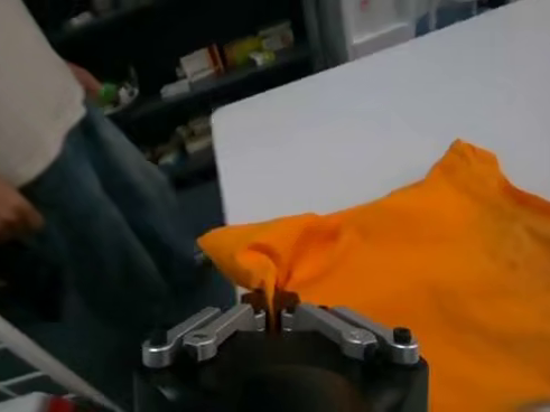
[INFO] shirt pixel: <449, 270>
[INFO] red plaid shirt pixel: no red plaid shirt in view
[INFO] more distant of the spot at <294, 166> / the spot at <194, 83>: the spot at <194, 83>
